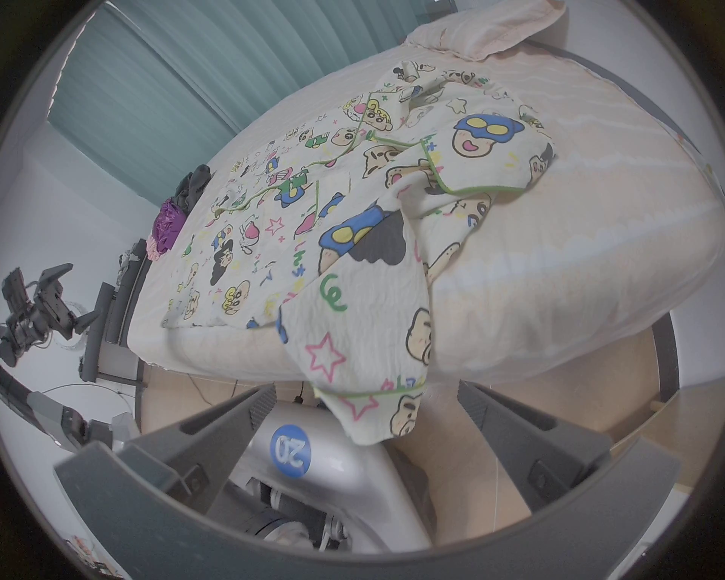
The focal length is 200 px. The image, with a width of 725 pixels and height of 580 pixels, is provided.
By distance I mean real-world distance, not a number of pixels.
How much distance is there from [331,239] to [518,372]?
18.9 centimetres

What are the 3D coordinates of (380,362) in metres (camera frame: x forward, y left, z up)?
(0.109, -0.011, -0.042)

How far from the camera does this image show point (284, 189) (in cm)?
21.0

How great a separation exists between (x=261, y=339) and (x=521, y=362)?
0.219 metres

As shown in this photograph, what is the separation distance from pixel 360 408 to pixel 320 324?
5.7 centimetres

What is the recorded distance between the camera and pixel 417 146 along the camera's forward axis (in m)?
0.123

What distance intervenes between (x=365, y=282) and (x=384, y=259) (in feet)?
0.055

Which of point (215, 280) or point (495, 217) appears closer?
point (495, 217)

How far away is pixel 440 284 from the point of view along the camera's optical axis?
113 mm

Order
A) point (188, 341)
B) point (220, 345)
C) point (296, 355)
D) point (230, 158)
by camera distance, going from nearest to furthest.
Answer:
point (296, 355) → point (220, 345) → point (188, 341) → point (230, 158)

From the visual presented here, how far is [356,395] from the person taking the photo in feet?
0.354

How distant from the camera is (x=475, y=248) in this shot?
0.112m

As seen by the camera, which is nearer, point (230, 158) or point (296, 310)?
point (296, 310)

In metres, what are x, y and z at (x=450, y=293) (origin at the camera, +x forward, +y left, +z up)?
(0.111, -0.053, -0.002)

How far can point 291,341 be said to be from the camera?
10.8cm

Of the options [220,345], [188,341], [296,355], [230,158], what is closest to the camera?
[296,355]

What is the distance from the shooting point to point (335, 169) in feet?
0.606

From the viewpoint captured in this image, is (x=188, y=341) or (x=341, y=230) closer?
(x=341, y=230)

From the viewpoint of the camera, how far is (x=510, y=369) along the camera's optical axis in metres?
0.129

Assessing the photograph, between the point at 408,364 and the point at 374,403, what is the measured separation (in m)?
0.032

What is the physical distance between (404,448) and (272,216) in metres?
0.559

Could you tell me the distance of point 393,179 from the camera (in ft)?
0.401

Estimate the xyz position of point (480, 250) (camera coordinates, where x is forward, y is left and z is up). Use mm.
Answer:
(110, -75, 25)
